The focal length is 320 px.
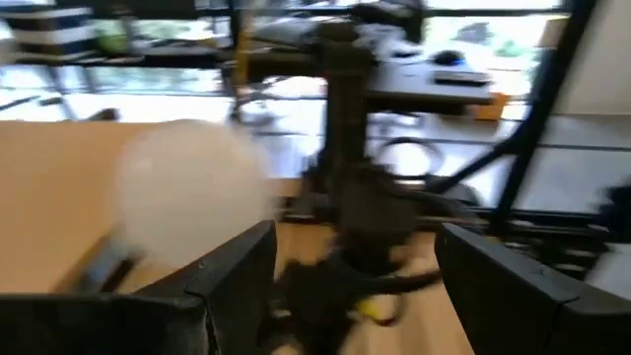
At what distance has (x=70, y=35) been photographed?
1.737m

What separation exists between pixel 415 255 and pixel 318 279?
0.439 m

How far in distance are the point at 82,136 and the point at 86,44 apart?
1254 mm

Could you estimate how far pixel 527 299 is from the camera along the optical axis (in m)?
0.063

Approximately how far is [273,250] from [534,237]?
0.754 metres

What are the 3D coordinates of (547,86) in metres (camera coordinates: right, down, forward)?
(0.390, -0.160, 0.537)

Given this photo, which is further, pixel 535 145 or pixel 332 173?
pixel 535 145

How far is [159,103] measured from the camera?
117.65 inches

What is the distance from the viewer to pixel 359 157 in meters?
0.386

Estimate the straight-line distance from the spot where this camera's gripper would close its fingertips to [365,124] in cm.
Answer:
30.9

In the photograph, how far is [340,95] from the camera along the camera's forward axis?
1.292 ft

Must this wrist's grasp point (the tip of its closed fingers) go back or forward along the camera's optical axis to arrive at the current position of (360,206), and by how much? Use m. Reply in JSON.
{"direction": "forward", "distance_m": 0.176}

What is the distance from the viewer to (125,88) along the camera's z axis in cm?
318.9

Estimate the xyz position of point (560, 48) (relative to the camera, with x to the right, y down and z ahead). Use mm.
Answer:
(387, -210, 504)

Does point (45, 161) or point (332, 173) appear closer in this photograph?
point (332, 173)

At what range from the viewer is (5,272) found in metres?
0.519

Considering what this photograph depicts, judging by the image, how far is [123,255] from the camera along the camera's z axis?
0.636 meters

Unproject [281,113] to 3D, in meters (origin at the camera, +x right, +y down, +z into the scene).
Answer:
(-0.330, -0.594, 2.863)

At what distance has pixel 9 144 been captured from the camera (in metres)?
0.900

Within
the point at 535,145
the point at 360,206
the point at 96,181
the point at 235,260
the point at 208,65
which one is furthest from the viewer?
the point at 208,65

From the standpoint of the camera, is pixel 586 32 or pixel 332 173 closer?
pixel 332 173

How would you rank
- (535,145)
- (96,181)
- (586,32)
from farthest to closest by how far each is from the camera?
(96,181), (535,145), (586,32)

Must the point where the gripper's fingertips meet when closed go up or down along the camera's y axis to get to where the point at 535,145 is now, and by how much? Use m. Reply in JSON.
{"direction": "up", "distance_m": 0.083}

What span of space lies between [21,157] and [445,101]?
3.683 ft

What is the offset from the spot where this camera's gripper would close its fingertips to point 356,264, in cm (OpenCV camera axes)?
(2.1, 5.0, 15.1)

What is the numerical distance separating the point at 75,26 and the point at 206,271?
7.559 ft

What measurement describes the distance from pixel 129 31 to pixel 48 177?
4.695ft
